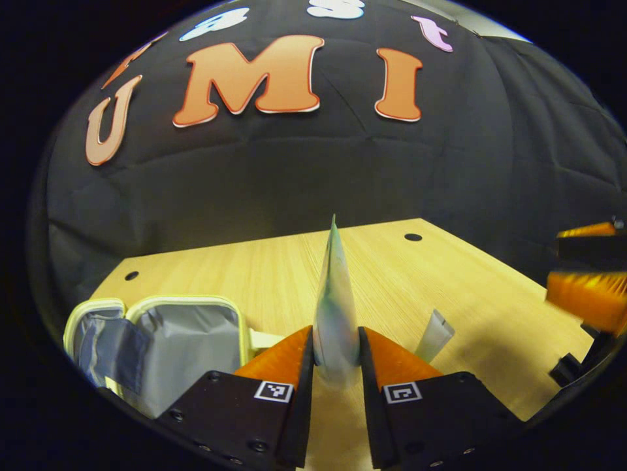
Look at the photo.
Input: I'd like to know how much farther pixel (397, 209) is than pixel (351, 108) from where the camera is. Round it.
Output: roughly 8 in
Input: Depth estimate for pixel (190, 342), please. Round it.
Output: roughly 11 in
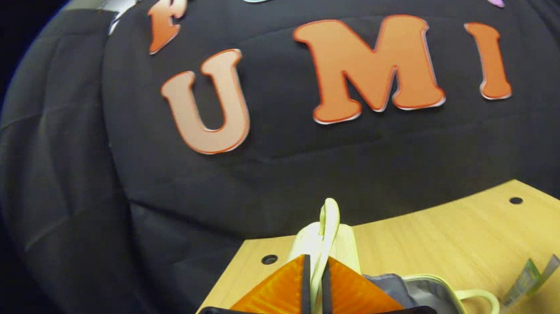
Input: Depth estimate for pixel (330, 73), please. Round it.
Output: roughly 11 in
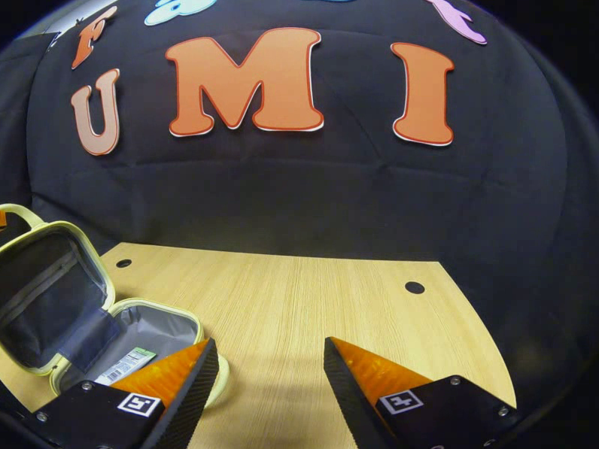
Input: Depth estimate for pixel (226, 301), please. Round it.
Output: roughly 19 in
